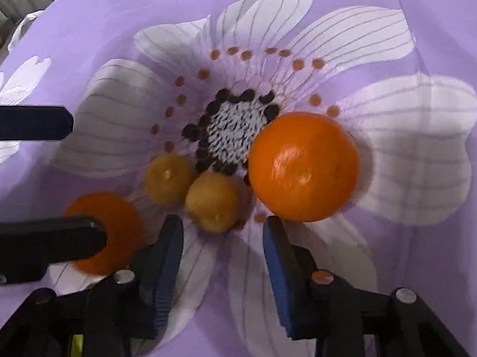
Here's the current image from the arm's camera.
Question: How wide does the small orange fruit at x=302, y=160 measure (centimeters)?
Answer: Best guess: 4.3 centimetres.

